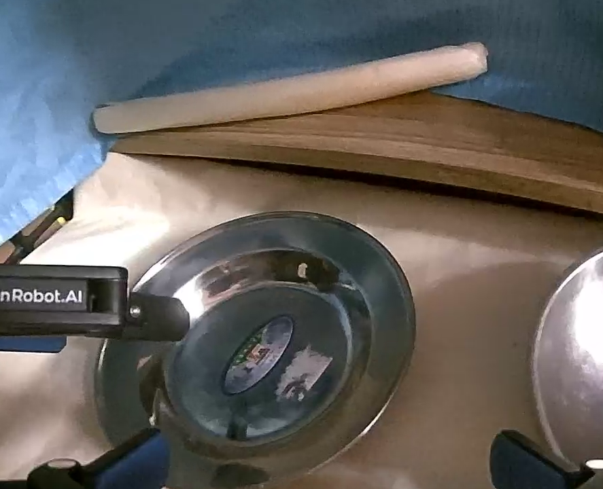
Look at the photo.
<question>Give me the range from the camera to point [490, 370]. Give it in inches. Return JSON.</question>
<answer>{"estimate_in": 7.8}</answer>
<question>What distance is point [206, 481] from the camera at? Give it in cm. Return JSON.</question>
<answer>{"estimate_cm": 18.8}</answer>
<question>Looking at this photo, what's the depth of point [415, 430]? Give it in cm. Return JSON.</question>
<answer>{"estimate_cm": 19.0}</answer>
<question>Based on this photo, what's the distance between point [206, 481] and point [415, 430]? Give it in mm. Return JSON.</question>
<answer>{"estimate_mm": 89}</answer>
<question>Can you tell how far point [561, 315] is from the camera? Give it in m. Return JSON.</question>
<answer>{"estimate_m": 0.161}</answer>
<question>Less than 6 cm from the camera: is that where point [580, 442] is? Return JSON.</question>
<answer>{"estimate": false}</answer>
